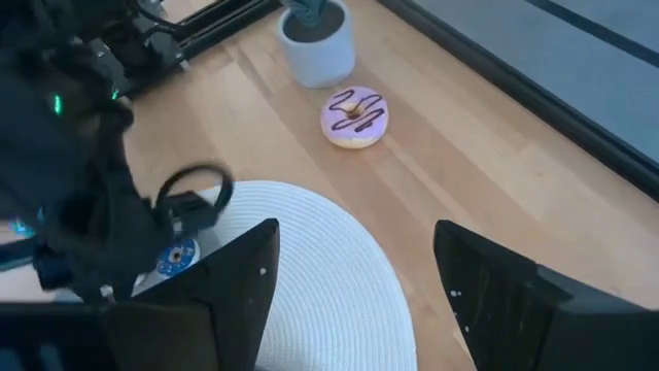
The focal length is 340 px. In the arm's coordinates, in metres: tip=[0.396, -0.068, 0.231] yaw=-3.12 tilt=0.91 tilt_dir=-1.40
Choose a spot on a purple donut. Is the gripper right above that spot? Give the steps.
Purple donut: at (355, 115)
Spot straight below the gripper: (390, 333)
Offset right in the image ≈ -0.019 m
Offset up in the image ≈ 0.235 m
Image right, in the arm's axes = (cos(yaw), sin(yaw)) = (cos(-3.12), sin(-3.12)) = (-1.000, -0.022)
Image up, in the arm's axes = (-sin(yaw), cos(yaw)) = (0.022, -1.000)
Move = offset right · image right + offset up · image up = -0.019 · (-1.000, -0.022) + 0.235 · (0.022, -1.000) = (0.024, -0.235) m
Target = tip + move = (0.396, -0.068) + (0.024, -0.235) = (0.420, -0.303) m
Distance to move = √(0.024² + (-0.235)²) = 0.236 m
Lined up (within 0.02 m)? 0.236 ≥ 0.02, so no
